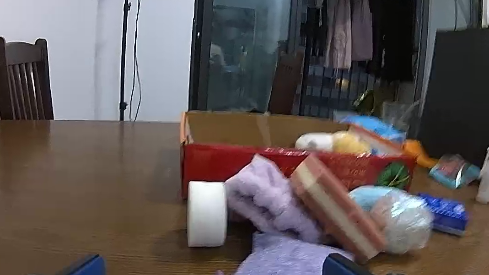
Knock the pink-and-cream sponge into the white roll: which way does the white roll go on camera, right or left?
(A) right
(B) left
Answer: (B) left
If the pink-and-cream sponge and the white roll are sorted by x with reverse=True, which ends up last, the white roll or the pink-and-cream sponge?
(A) the white roll
(B) the pink-and-cream sponge
Answer: (A) the white roll
If the robot turns its camera a little to the left, does the bagged pale ball move toward the middle of the view?
(A) no
(B) yes
Answer: (A) no
Starting from the middle of the photo, should the arm slide right or left to avoid the bagged pale ball?
(A) right
(B) left
Answer: (B) left
